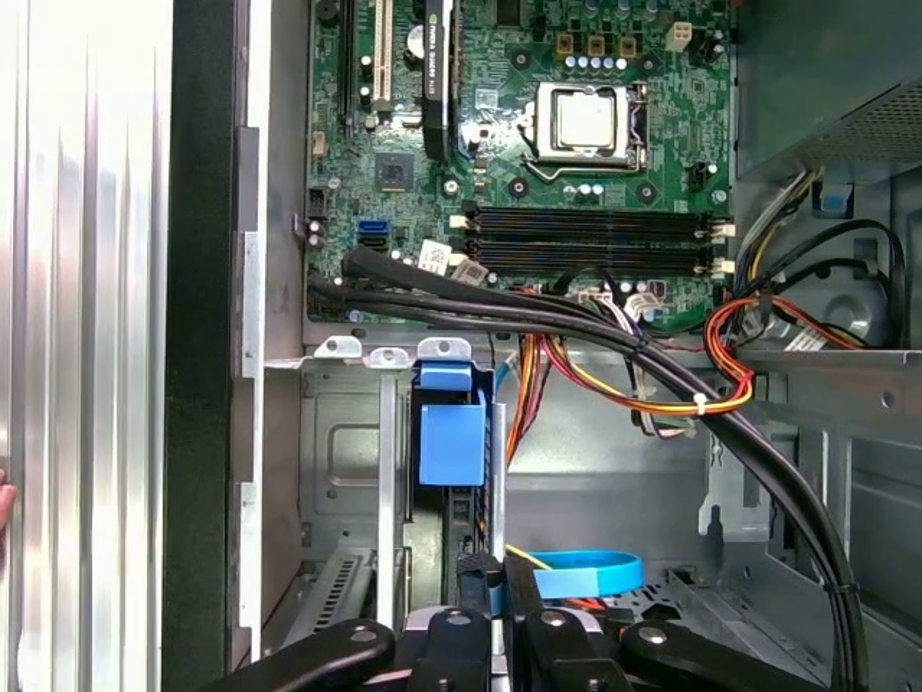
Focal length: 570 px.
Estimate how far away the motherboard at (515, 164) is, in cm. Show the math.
Actual size ≈ 24.5 cm
Opposite edges: (309, 164), (729, 164)
Apparent size = 729 - 309 = 420 px
Depth = focal length * actual size / apparent size = 570 * 24.5 / 420 = 33.2 cm
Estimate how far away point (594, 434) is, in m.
0.346
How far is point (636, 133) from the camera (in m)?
0.329
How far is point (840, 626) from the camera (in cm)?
21.1
